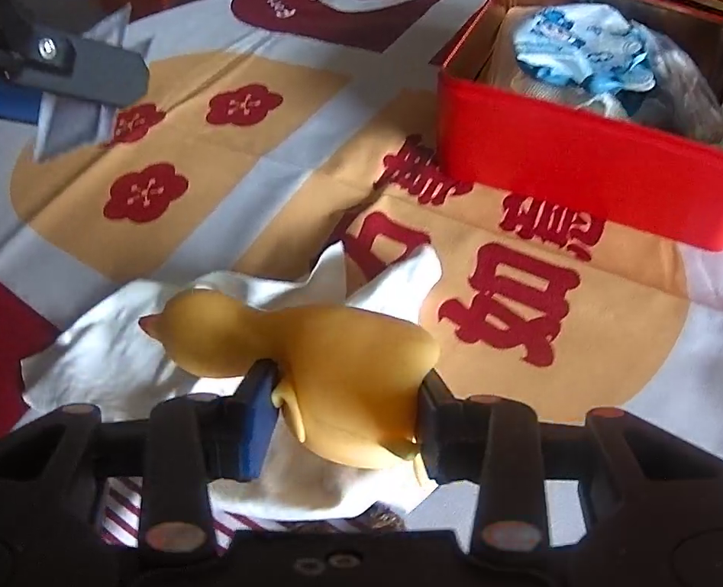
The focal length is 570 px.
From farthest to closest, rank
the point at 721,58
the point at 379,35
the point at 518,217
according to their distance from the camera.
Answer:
the point at 379,35 → the point at 721,58 → the point at 518,217

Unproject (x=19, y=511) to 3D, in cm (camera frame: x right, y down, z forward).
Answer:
(-4.1, 2.8, 5.7)

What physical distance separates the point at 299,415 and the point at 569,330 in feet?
0.504

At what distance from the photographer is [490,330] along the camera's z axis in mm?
248

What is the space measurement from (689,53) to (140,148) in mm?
400

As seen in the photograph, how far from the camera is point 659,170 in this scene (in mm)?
244

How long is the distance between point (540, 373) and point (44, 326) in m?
0.244

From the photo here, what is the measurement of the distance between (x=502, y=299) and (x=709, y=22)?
0.271 m

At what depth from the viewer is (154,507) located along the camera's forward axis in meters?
0.064

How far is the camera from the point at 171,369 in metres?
0.244

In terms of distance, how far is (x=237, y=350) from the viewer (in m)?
0.147

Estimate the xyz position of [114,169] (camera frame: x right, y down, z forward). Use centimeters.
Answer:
(-16.1, -7.9, 34.1)

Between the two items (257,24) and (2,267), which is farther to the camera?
(257,24)

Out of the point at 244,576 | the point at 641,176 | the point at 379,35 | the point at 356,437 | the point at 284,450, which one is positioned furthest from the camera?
the point at 379,35

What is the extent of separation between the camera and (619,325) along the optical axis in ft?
0.789

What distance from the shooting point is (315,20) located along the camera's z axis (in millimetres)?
448

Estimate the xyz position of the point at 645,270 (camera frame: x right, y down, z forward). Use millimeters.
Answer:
(143, -9, 261)

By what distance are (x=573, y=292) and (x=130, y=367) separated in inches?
8.19

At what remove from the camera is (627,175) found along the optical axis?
0.840 feet

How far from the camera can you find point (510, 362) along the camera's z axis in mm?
238

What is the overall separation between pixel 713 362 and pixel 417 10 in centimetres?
37.6

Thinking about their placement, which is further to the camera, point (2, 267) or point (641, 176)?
point (2, 267)
